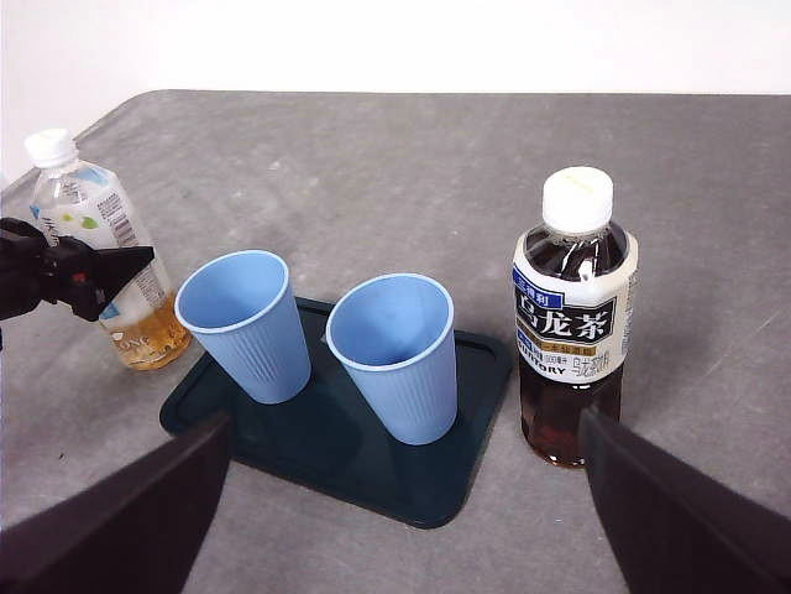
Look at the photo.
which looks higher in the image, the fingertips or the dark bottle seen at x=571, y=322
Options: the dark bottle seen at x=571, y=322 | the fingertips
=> the dark bottle seen at x=571, y=322
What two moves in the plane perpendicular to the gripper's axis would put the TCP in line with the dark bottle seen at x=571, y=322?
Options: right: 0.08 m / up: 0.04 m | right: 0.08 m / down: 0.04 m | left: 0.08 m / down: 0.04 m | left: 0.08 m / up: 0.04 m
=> right: 0.08 m / down: 0.04 m
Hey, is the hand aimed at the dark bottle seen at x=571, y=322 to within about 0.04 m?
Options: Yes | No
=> No
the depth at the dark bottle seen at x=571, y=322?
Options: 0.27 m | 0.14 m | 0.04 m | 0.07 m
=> 0.27 m
